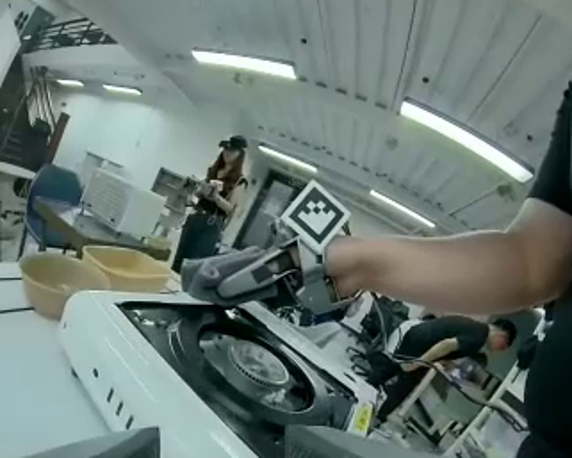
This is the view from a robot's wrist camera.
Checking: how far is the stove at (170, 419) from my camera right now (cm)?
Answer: about 12.9cm
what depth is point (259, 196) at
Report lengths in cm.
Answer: about 598.9cm
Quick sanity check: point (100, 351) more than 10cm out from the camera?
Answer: yes
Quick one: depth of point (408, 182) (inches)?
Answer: about 194.6in
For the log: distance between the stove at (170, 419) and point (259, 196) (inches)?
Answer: about 233.8in
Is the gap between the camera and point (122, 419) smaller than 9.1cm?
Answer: no
